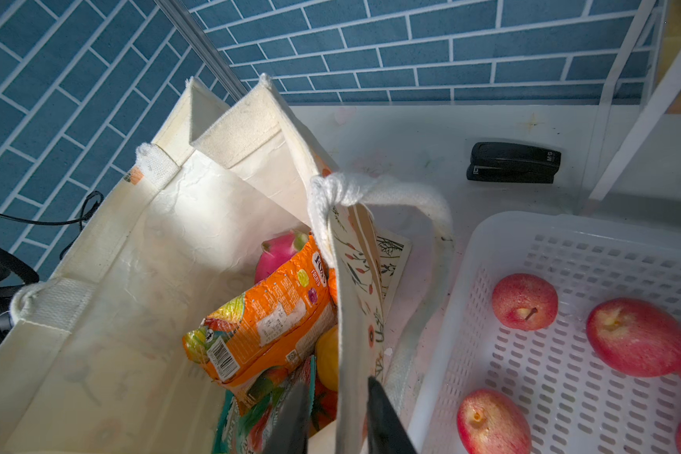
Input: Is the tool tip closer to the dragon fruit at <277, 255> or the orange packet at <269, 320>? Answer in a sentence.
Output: Of the dragon fruit at <277, 255> and the orange packet at <269, 320>, the one with less distance to the fingertips is the orange packet.
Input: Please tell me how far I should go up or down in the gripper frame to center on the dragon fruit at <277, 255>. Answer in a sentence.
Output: In the gripper's own frame, the vertical correction needed to align with the dragon fruit at <277, 255> is 52 mm down.
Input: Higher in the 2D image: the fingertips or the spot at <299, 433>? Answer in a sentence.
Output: In the 2D image, the fingertips appear higher than the spot at <299, 433>.
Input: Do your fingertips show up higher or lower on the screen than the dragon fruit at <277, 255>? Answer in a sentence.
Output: In the photo, the fingertips appear lower than the dragon fruit at <277, 255>.
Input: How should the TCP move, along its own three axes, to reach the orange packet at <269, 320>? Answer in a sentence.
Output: In gripper coordinates, the offset from the fingertips to the orange packet at <269, 320> is 52 mm left, 68 mm down and 112 mm forward.
